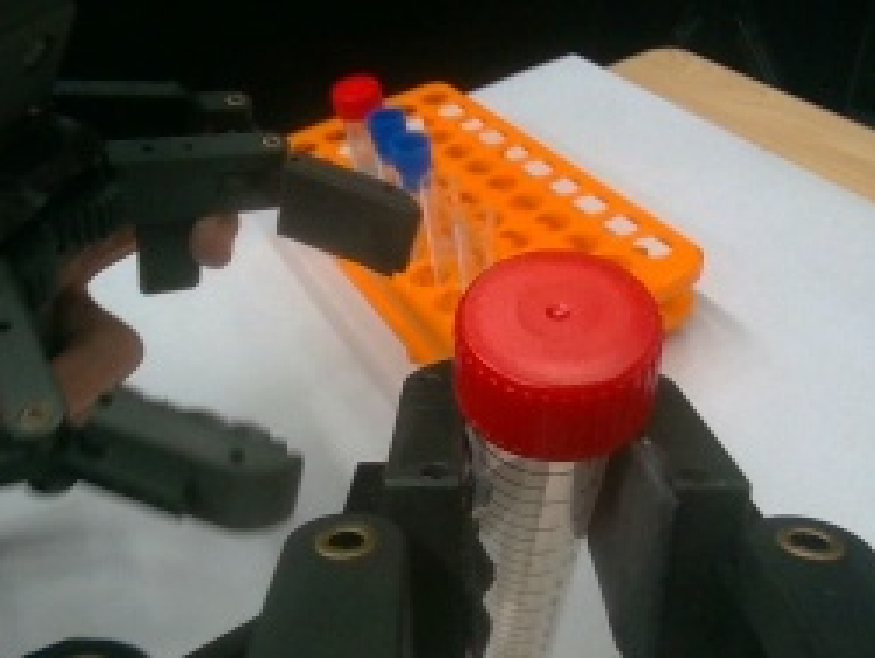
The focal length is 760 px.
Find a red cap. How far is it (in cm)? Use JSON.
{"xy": [558, 334], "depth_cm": 7.9}
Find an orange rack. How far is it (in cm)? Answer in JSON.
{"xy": [547, 208], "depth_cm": 36.7}
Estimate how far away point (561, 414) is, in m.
0.08
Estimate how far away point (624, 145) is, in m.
0.49
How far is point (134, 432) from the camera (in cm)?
14.2
